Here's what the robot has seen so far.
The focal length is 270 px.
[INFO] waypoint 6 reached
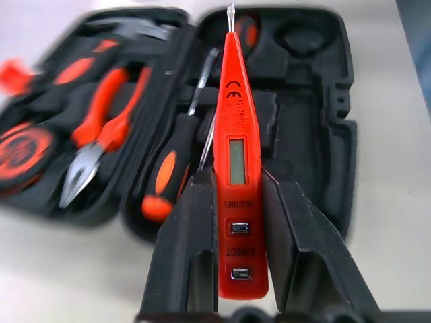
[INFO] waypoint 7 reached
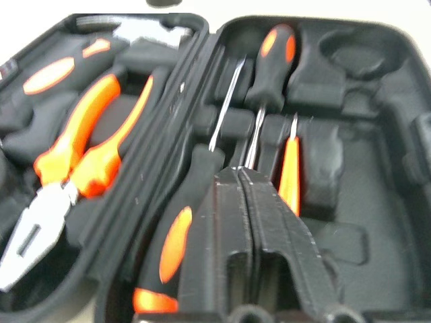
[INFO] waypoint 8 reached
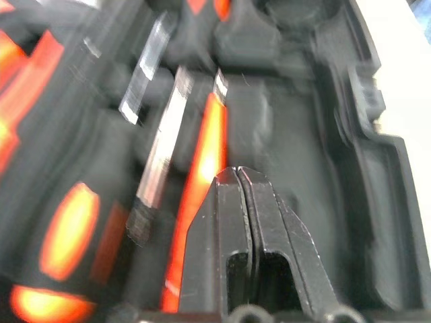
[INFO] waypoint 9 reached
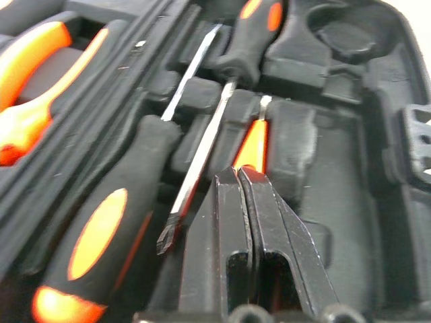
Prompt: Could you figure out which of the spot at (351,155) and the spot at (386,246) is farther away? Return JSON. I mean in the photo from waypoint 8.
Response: {"answer": "spot at (351,155)"}

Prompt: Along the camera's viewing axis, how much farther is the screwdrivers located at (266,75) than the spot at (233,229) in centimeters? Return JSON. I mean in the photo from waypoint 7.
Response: {"answer_cm": 11.1}

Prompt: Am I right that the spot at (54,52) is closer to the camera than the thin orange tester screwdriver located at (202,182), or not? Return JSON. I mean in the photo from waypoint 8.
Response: {"answer": false}

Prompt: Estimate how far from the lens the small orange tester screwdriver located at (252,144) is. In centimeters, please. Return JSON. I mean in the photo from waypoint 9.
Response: {"answer_cm": 11.3}

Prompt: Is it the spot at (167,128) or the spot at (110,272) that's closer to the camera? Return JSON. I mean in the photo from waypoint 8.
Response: {"answer": "spot at (110,272)"}

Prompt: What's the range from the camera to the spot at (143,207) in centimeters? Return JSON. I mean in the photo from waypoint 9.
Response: {"answer_cm": 9.2}

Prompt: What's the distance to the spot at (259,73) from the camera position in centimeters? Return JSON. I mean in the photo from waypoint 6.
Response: {"answer_cm": 22.6}

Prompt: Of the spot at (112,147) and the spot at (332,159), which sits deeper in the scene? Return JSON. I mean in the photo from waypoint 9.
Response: {"answer": "spot at (332,159)"}

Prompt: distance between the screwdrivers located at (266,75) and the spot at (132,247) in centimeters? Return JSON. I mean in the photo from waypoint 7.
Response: {"answer_cm": 13.0}

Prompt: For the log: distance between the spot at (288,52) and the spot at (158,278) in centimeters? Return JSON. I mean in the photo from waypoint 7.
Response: {"answer_cm": 16.8}

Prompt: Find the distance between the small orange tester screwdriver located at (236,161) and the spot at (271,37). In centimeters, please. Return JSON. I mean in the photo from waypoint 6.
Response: {"answer_cm": 20.0}

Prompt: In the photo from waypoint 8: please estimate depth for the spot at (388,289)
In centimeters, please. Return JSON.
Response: {"answer_cm": 8.1}

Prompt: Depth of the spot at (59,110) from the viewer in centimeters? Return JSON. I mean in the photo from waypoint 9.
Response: {"answer_cm": 11.3}

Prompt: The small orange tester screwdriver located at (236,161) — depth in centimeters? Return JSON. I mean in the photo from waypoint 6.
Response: {"answer_cm": 9.0}

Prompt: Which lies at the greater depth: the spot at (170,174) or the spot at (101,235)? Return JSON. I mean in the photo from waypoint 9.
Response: {"answer": "spot at (170,174)"}

